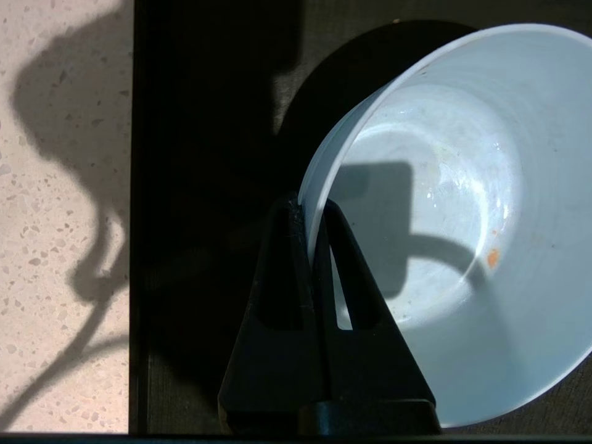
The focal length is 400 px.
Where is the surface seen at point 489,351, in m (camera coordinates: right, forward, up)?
(0.073, 0.158, -0.050)

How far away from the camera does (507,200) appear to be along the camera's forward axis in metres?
0.17

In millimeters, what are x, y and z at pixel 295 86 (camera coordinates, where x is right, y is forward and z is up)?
(-1, 162, 54)

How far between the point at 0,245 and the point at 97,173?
0.06 metres

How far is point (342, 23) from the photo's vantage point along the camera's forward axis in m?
0.16

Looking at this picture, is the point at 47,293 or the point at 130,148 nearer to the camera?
the point at 130,148

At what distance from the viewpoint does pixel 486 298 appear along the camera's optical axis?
0.17 m

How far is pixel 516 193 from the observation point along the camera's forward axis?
16.6 cm

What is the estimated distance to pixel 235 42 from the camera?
156 mm

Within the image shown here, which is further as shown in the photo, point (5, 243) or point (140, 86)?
point (5, 243)

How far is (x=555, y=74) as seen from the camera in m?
0.13

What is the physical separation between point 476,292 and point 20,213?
0.20 m

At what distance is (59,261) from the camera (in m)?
0.17

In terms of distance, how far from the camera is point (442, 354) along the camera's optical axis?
0.16 meters

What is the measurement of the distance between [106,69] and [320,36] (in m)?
0.09

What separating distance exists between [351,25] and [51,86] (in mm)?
121
